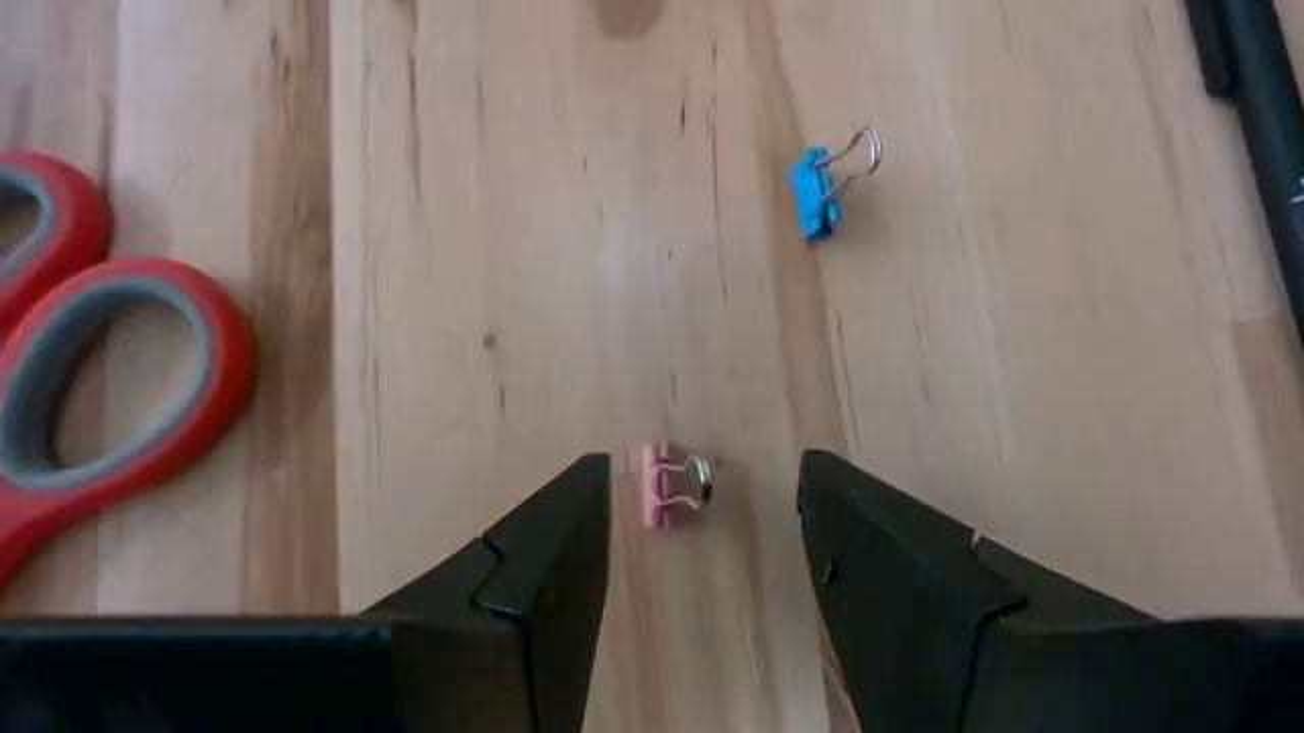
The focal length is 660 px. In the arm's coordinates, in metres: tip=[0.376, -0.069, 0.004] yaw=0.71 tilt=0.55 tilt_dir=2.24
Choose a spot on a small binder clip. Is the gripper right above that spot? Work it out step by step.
Small binder clip: pixel (671, 485)
Where the gripper would land: (710, 488)
Offset right in the picture ~ -0.007 m
Offset up in the picture ~ 0.001 m
Picture right, in the arm's axes = (cos(yaw), sin(yaw)) = (cos(0.71), sin(0.71)) = (0.758, 0.652)
Picture up, in the arm's axes = (-sin(yaw), cos(yaw)) = (-0.652, 0.758)
Move = offset right * picture right + offset up * picture up = -0.007 * (0.758, 0.652) + 0.001 * (-0.652, 0.758) = (-0.006, -0.004) m
Target = tip + move = (0.376, -0.069) + (-0.006, -0.004) = (0.370, -0.073) m
Length of the move = sqrt((-0.006)**2 + (-0.004)**2) = 0.007 m
Lined up (within 0.02 m)? 0.007 < 0.02, so yes
